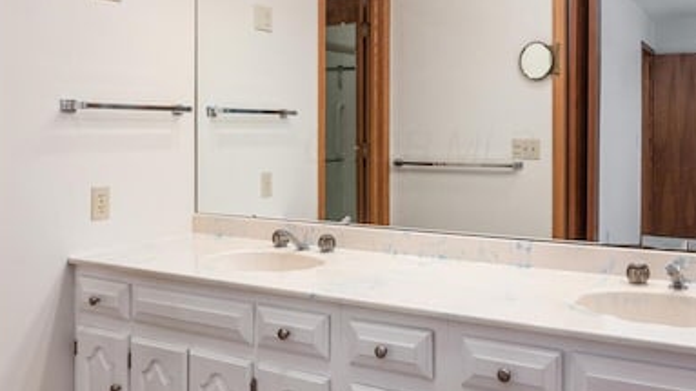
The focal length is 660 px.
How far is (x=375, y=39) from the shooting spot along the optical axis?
2.31 meters

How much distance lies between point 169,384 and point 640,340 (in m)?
1.36

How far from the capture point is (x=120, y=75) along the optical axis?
7.85ft

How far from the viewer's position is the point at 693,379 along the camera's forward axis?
1.24m

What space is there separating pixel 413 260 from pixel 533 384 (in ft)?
2.48

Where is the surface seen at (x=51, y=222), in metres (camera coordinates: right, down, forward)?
(-0.93, 0.08, 2.23)

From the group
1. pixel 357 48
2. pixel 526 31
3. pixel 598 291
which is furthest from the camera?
pixel 357 48

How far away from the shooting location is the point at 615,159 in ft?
6.16

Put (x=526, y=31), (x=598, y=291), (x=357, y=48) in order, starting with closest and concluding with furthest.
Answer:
1. (x=598, y=291)
2. (x=526, y=31)
3. (x=357, y=48)

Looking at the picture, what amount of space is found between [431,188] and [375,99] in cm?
39

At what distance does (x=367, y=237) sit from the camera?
2304mm

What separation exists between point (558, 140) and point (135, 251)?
4.72 ft

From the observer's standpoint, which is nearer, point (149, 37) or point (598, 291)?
point (598, 291)

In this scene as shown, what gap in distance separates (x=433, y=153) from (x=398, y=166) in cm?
14

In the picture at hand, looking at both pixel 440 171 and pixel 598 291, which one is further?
pixel 440 171

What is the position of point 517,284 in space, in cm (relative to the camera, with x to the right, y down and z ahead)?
(45, 24, 175)

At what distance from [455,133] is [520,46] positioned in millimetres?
353

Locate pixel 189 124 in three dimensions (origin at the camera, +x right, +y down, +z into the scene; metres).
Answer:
(-0.61, -0.28, 2.68)

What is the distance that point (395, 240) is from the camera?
2.24 metres

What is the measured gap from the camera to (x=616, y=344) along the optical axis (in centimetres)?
131

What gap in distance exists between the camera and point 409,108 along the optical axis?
2245 millimetres

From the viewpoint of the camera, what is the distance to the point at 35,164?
217 cm
